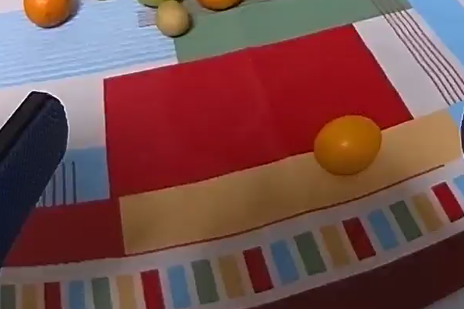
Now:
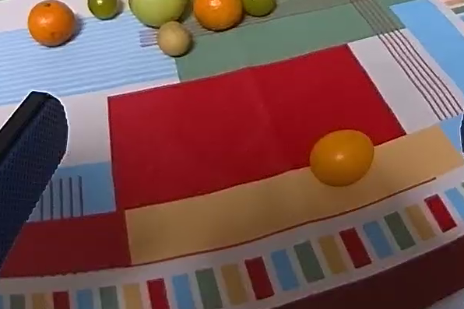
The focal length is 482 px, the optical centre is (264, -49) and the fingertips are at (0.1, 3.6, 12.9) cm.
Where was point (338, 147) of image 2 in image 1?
[343, 134]
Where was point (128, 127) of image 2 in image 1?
[124, 110]
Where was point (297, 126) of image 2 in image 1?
[298, 110]
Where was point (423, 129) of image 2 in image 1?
[430, 114]
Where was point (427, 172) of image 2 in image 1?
[434, 159]
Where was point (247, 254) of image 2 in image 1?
[246, 245]
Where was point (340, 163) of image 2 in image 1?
[345, 150]
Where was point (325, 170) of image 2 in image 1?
[329, 158]
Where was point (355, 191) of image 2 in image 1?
[360, 178]
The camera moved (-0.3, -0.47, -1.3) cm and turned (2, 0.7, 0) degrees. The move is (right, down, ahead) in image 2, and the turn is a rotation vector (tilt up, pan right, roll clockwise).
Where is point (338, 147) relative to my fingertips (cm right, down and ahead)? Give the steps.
Match in image 1: (343, 134)
Lens distortion: too large to triangulate
Depth ≈ 25.4 cm
Right of the camera ≈ 4.1 cm
Down from the camera ≈ 11.1 cm
Offset = (right, down, depth) − fingertips = (4.1, 11.1, 25.4) − (0.1, 3.6, 12.9) = (4.0, 7.5, 12.5) cm
Is that point where the fingertips would close? no
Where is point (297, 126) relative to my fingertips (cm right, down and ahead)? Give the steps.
Match in image 1: (298, 110)
Lens distortion: small
Without the rotation = (298, 110) rotated by (-2, -0.7, 0) degrees = (292, 129)
Disparity in x = 292 − 297 = -5 px, too small to triangulate
Depth ≈ 30.2 cm
Right of the camera ≈ 2.1 cm
Down from the camera ≈ 11.5 cm
Offset = (right, down, depth) − fingertips = (2.1, 11.5, 30.2) − (0.1, 3.6, 12.9) = (2.0, 7.9, 17.3) cm
Is that point where the fingertips would close? no
